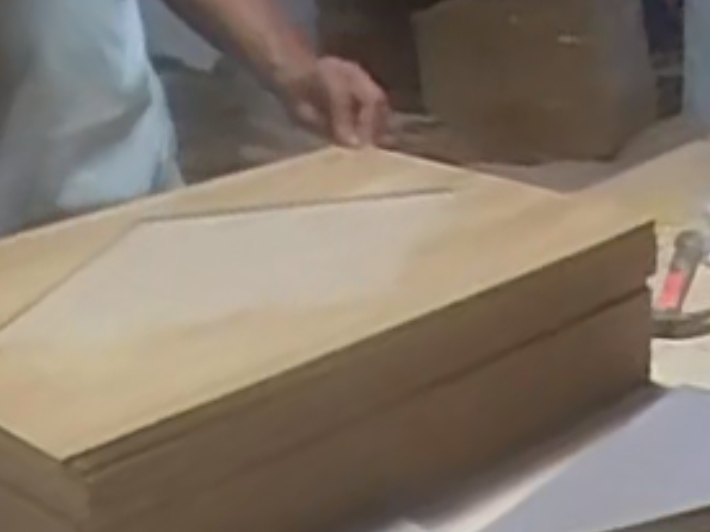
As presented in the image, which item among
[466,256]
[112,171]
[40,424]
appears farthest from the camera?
[112,171]

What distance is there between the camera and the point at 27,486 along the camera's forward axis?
93.7cm

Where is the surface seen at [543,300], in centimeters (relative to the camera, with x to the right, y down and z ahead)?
(15.7, 2.9, 122.2)

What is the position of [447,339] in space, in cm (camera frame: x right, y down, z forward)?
(7.1, 5.7, 112.9)

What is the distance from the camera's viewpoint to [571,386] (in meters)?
1.266

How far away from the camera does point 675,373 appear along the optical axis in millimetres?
1440

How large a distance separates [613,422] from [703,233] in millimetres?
508

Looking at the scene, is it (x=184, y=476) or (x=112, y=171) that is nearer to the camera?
(x=184, y=476)

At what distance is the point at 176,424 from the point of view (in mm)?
954

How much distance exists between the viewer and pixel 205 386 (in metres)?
1.013

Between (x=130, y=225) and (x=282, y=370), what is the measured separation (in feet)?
1.074

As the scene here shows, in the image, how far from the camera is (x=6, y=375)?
39.30 inches

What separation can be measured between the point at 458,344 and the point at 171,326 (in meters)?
0.219

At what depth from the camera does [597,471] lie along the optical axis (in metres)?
1.186

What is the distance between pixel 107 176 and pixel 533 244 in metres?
0.415

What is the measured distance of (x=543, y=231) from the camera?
52.74 inches

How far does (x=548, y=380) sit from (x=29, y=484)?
482 millimetres

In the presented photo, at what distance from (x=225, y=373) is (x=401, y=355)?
0.456 feet

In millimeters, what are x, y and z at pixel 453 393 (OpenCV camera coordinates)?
(76, 99, 1143)

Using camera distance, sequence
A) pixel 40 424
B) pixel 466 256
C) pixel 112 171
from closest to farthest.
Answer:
pixel 40 424
pixel 466 256
pixel 112 171

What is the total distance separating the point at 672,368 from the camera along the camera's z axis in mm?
1440

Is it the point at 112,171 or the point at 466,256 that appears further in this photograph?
the point at 112,171
